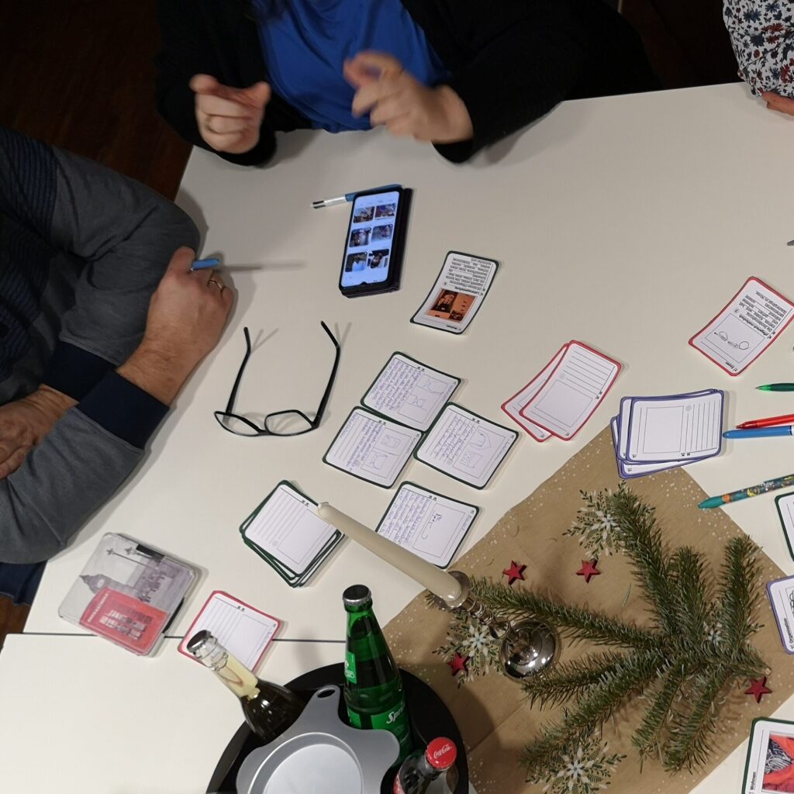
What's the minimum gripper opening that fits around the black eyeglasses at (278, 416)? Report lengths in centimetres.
14 cm
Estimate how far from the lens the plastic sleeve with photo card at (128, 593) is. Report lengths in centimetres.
138 cm
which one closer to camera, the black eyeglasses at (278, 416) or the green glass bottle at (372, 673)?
The green glass bottle
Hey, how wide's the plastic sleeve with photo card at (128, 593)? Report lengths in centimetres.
14 cm
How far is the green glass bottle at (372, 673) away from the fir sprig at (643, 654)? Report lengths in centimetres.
25 cm
